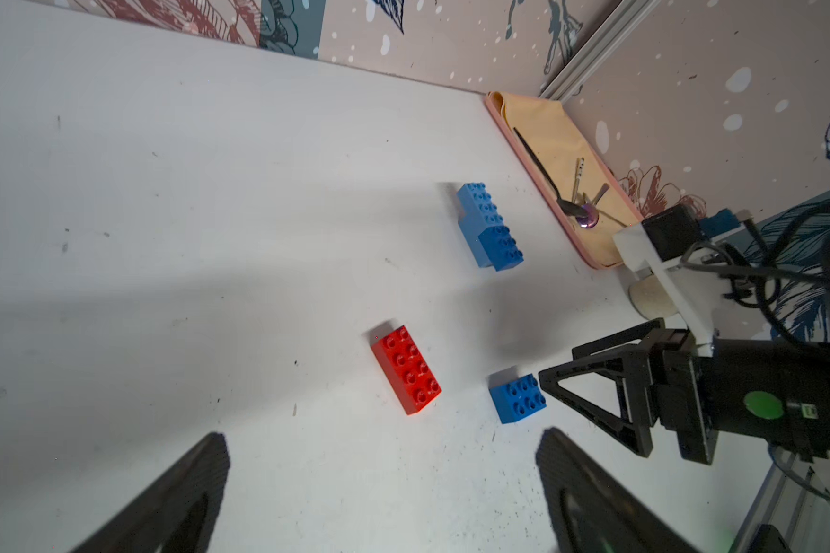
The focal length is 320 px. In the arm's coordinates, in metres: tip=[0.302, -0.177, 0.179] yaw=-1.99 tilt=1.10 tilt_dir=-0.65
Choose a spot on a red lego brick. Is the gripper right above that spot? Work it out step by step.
Red lego brick: at (411, 378)
Where the gripper would land: (281, 468)
Gap right in the picture ≈ 0.096 m
Gap up in the picture ≈ 0.062 m
Picture right, in the arm's axes = (cos(yaw), sin(yaw)) = (cos(-1.99), sin(-1.99)) = (-0.407, -0.913)
Picture up, in the arm's axes = (-sin(yaw), cos(yaw)) = (0.913, -0.407)
Move = gap right · picture right + gap up · picture up = 0.096 · (-0.407, -0.913) + 0.062 · (0.913, -0.407) = (0.018, -0.113) m
Target = tip + move = (0.302, -0.177) + (0.018, -0.113) = (0.320, -0.290) m
Length of the move = √(0.018² + (-0.113)²) = 0.114 m
Lined up (within 0.02 m)? 0.114 ≥ 0.02, so no
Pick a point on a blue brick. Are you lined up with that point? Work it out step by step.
Blue brick: at (519, 400)
Where the gripper would land: (281, 468)
Gap right in the picture ≈ 0.213 m
Gap up in the picture ≈ 0.055 m
Picture right, in the arm's axes = (cos(yaw), sin(yaw)) = (cos(-1.99), sin(-1.99)) = (-0.407, -0.913)
Picture up, in the arm's axes = (-sin(yaw), cos(yaw)) = (0.913, -0.407)
Move = gap right · picture right + gap up · picture up = 0.213 · (-0.407, -0.913) + 0.055 · (0.913, -0.407) = (-0.036, -0.217) m
Target = tip + move = (0.302, -0.177) + (-0.036, -0.217) = (0.266, -0.394) m
Length of the move = √((-0.036)² + (-0.217)²) = 0.220 m
Lined up (within 0.02 m)? 0.220 ≥ 0.02, so no
